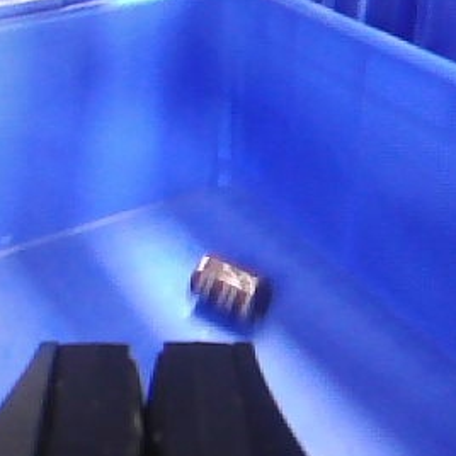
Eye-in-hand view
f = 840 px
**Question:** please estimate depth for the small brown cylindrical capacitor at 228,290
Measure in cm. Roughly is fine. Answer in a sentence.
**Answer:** From the lens, the small brown cylindrical capacitor at 228,290 is about 50 cm away.

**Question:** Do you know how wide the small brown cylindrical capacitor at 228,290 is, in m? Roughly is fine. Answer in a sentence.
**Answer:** In reality, the small brown cylindrical capacitor at 228,290 is 0.03 m wide.

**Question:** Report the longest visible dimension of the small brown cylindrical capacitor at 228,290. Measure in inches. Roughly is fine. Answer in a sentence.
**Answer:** Along its longest axis, the small brown cylindrical capacitor at 228,290 measures 2 in.

